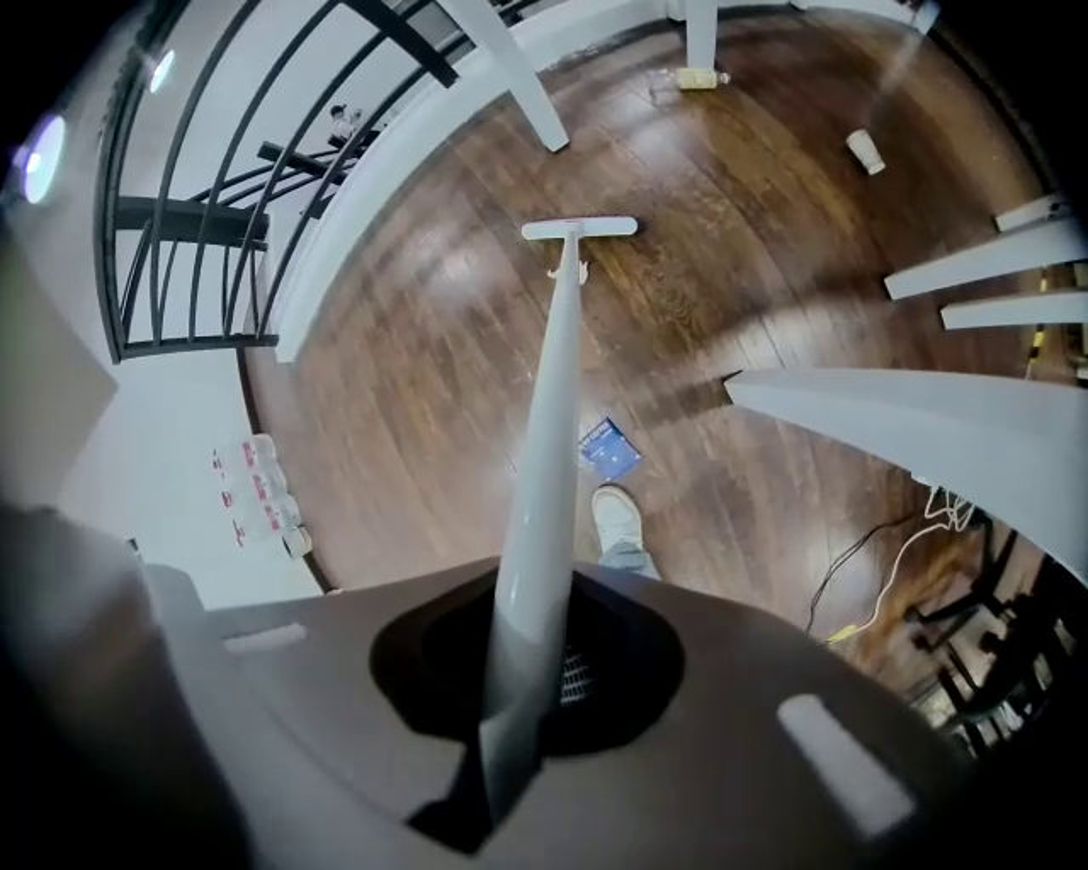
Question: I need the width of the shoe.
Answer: roughly 110 mm

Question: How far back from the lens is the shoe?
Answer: roughly 576 mm

